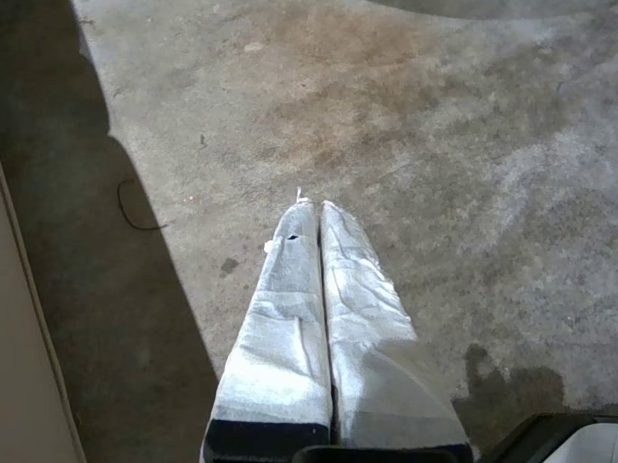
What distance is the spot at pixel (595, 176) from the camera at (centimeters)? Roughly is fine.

71 centimeters

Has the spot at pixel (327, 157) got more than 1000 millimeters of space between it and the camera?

no

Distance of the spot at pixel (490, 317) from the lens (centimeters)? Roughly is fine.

65 centimeters

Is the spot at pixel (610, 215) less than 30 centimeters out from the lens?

no

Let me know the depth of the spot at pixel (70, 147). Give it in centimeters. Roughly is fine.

70 centimeters

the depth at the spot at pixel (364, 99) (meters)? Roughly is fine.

0.73 meters

